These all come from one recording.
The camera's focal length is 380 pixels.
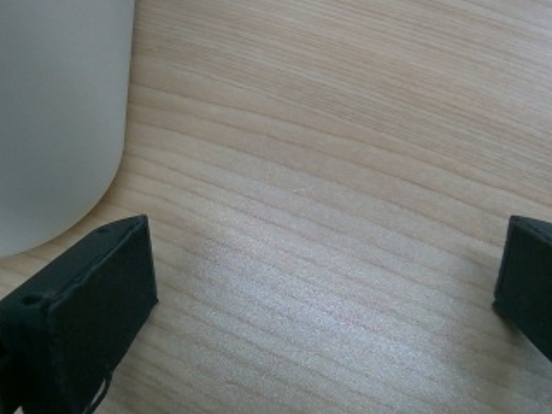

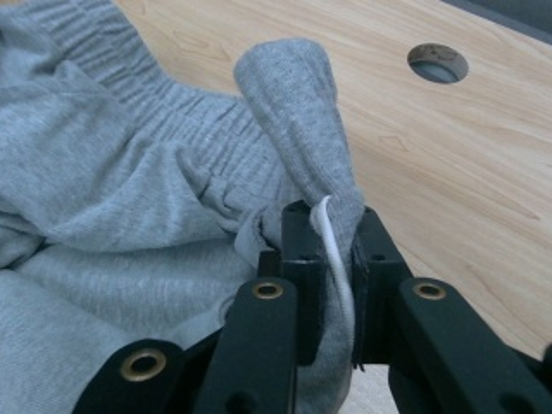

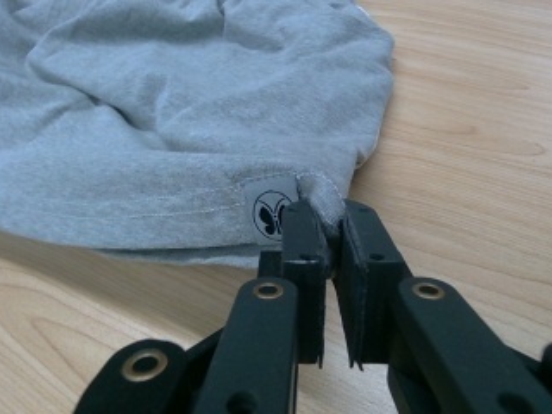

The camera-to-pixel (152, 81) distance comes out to 0.268 meters.
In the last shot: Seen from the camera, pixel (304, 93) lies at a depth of 0.236 meters.
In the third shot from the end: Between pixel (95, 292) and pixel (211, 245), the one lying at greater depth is pixel (211, 245).
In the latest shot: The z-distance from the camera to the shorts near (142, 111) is 0.257 meters.
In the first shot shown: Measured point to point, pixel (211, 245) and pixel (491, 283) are 0.077 meters apart.
